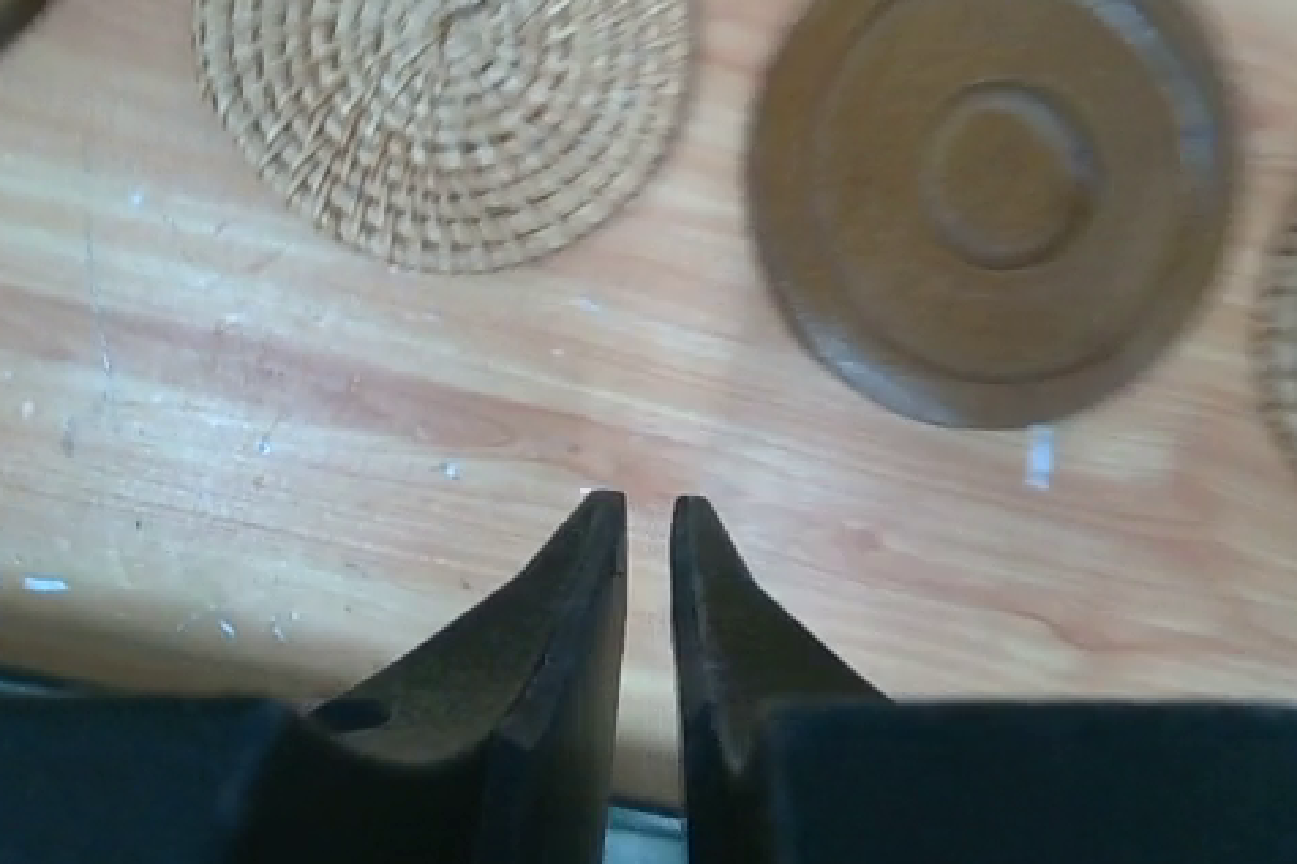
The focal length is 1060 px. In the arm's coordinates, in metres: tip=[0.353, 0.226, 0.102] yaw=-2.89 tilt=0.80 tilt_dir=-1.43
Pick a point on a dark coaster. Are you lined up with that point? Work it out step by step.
Dark coaster: pixel (993, 159)
Spot straight below the gripper: (620, 448)
Offset right in the image ~ 0.079 m
Offset up in the image ~ 0.063 m
Image right, in the arm's axes = (cos(yaw), sin(yaw)) = (cos(-2.89), sin(-2.89)) = (-0.969, -0.249)
Image up, in the arm's axes = (-sin(yaw), cos(yaw)) = (0.249, -0.969)
Move = offset right * image right + offset up * image up = 0.079 * (-0.969, -0.249) + 0.063 * (0.249, -0.969) = (-0.061, -0.081) m
Goal = tip + move = (0.353, 0.226) + (-0.061, -0.081) = (0.292, 0.145) m
Length of the move = sqrt((-0.061)**2 + (-0.081)**2) = 0.101 m
Lined up (within 0.02 m)? 0.101 >= 0.02, so no
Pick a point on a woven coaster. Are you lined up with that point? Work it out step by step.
Woven coaster: pixel (442, 4)
Spot straight below the gripper: (620, 448)
Offset right in the image ~ -0.036 m
Offset up in the image ~ 0.092 m
Image right, in the arm's axes = (cos(yaw), sin(yaw)) = (cos(-2.89), sin(-2.89)) = (-0.969, -0.249)
Image up, in the arm's axes = (-sin(yaw), cos(yaw)) = (0.249, -0.969)
Move = offset right * image right + offset up * image up = -0.036 * (-0.969, -0.249) + 0.092 * (0.249, -0.969) = (0.058, -0.080) m
Goal = tip + move = (0.353, 0.226) + (0.058, -0.080) = (0.411, 0.146) m
Length of the move = sqrt(0.058**2 + (-0.080)**2) = 0.099 m
Lined up (within 0.02 m)? 0.099 >= 0.02, so no
